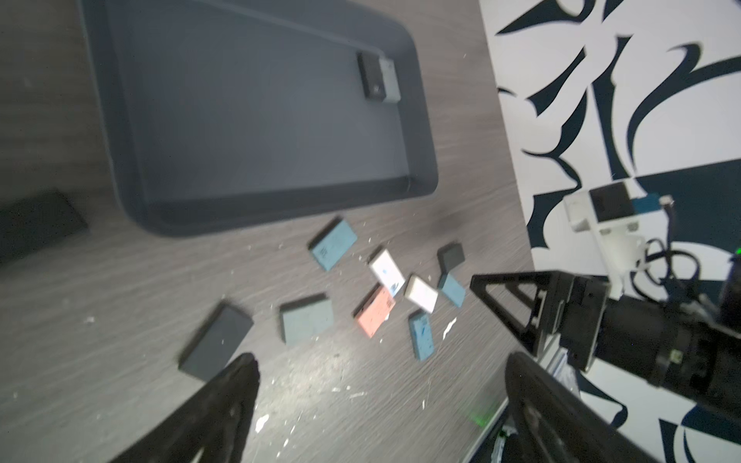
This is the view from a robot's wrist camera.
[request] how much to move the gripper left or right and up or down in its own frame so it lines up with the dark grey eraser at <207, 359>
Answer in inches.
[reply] Left by 4.8 in, down by 3.0 in.
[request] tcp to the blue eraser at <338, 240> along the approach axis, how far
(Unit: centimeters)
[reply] 15.7 cm.
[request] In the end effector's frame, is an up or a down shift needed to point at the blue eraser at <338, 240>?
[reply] Down.
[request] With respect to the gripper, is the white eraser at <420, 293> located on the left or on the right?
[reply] Right.
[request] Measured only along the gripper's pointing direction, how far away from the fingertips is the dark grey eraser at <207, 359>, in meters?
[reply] 0.060 m.
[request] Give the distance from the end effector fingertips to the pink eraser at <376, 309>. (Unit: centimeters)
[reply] 18.3 cm.
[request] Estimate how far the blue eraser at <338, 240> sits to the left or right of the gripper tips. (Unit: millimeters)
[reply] Left by 38 mm.
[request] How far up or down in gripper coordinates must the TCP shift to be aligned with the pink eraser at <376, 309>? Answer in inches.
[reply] Down by 4.4 in.
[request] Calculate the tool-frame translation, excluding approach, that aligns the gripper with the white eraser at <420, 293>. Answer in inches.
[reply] Right by 2.1 in, down by 5.0 in.
